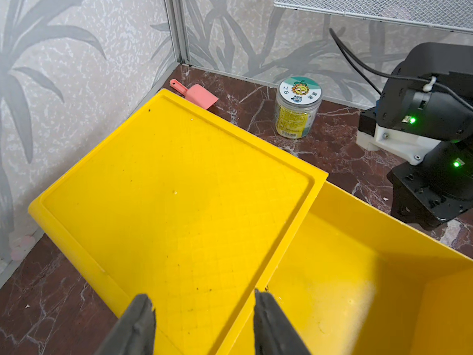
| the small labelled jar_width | 7.7 cm |
